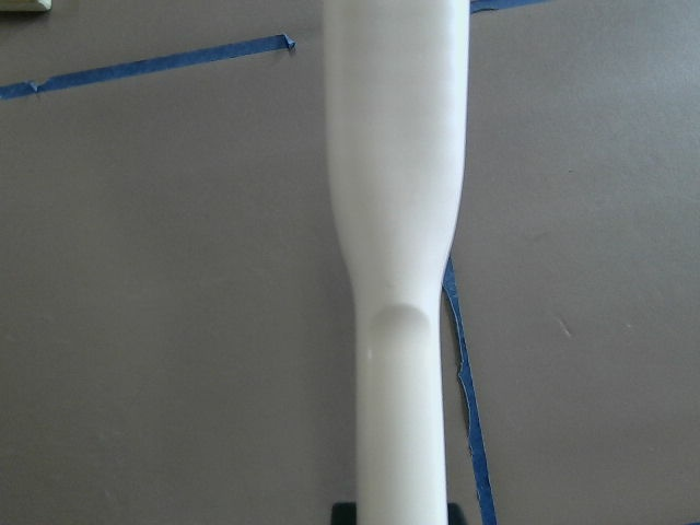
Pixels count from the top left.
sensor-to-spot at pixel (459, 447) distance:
36.4 centimetres
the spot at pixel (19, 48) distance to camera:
36.4 centimetres
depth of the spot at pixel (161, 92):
36.4 centimetres
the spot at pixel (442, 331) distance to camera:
36.4 centimetres
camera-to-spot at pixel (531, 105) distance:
36.2 centimetres
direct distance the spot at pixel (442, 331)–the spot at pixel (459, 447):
8.5 centimetres
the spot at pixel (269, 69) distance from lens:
36.4 centimetres
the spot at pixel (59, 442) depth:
36.6 centimetres
